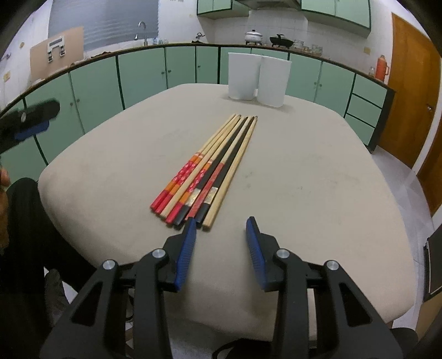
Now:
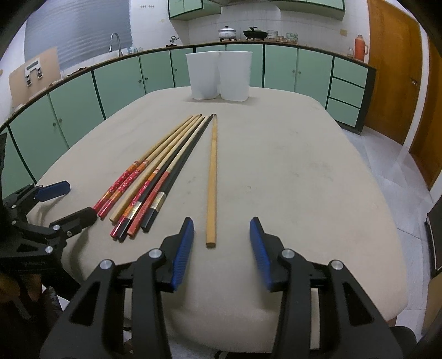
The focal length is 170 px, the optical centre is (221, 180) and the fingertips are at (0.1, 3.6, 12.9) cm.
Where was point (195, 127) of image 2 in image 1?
[241, 126]
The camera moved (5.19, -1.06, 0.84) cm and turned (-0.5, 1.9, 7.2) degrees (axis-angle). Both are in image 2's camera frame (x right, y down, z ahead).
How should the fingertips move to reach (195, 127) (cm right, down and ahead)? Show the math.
In image 1: (241, 126)
Lens distortion: small
Without the rotation = (241, 126) rotated by (0.5, -1.9, -7.2) degrees = (228, 123)
Shift in x = 228 − 195 = 33 px
Pixels from centre = 228 − 221 = 7 px
Depth = (focal length × move right − pixels from centre × move ahead) / shift = (170 × 5.19 − 7 × 0.84) / 33 = (882.3 − 5.88) / 33 = 876.42 / 33 = 26.6 cm
Right of the camera ≈ -4.2 cm
Down from the camera ≈ -8.6 cm
Offset = (right, down, depth) − fingertips = (-4.2, -8.6, 26.6) − (0.1, 3.6, 12.9) = (-4.3, -12.2, 13.7) cm
Between the fingers? no
